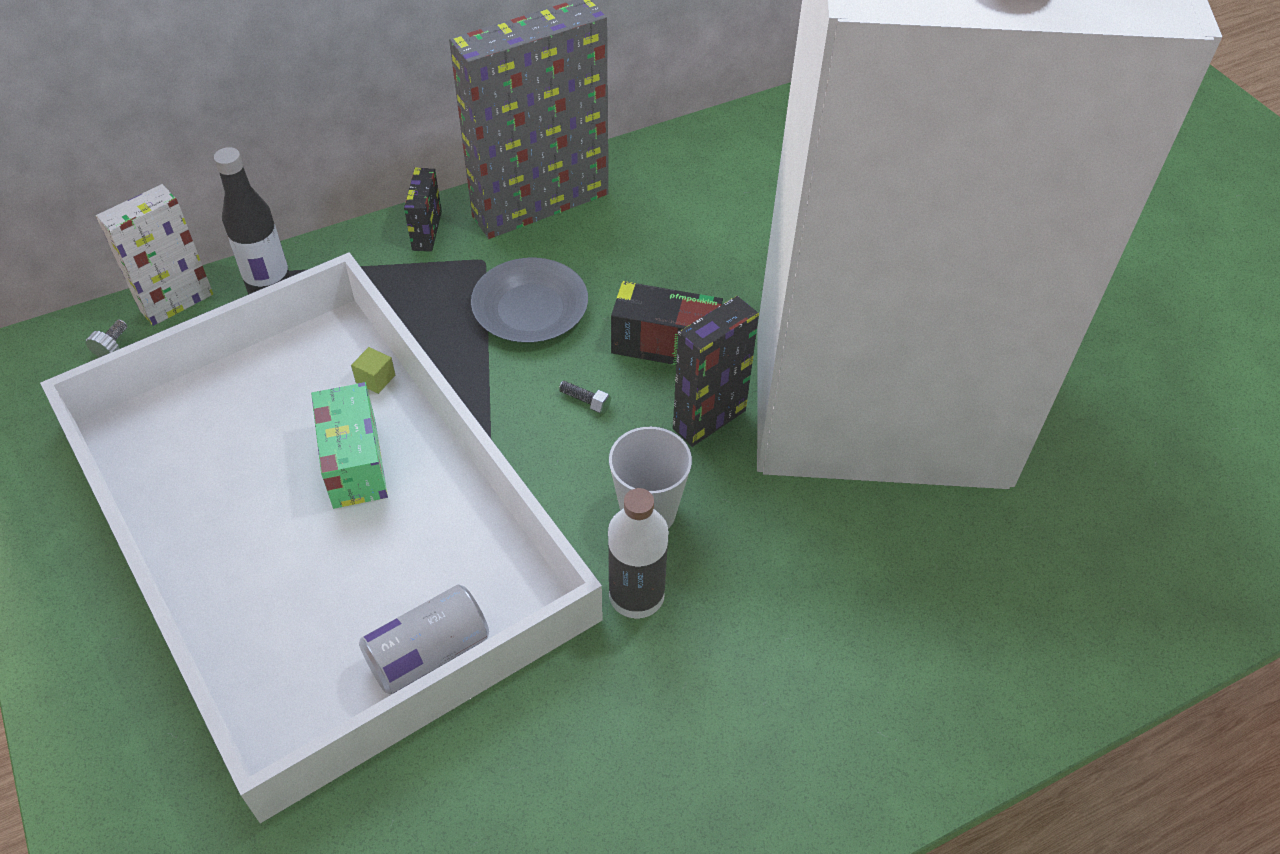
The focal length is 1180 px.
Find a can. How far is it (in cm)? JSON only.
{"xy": [424, 638], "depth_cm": 120.6}
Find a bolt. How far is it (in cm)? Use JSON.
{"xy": [106, 340], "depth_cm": 149.3}
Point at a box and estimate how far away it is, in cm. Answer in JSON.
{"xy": [714, 370], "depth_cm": 135.5}
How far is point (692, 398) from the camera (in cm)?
137.6
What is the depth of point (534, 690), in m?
1.244
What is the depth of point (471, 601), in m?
1.230
